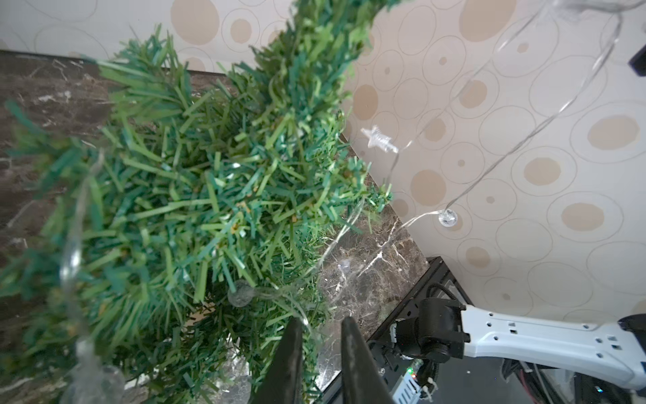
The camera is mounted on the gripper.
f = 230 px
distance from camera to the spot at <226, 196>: 9 cm
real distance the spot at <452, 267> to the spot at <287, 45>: 77 cm
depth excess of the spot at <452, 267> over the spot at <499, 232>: 10 cm
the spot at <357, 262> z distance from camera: 53 cm
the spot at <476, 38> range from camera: 52 cm
